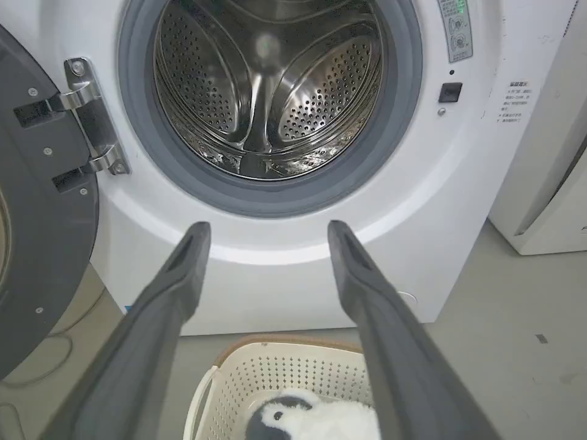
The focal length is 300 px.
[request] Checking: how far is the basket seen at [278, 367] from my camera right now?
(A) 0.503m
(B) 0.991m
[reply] (A) 0.503m
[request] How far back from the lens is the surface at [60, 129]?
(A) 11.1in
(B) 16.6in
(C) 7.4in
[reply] (A) 11.1in
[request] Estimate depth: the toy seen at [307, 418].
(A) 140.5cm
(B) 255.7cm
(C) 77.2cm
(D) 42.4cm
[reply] (D) 42.4cm
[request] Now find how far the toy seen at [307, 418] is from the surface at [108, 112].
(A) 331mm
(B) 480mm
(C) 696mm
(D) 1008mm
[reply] (B) 480mm
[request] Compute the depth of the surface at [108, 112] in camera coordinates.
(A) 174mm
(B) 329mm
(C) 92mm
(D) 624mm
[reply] (B) 329mm
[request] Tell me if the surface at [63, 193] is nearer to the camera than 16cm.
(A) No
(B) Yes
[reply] (A) No
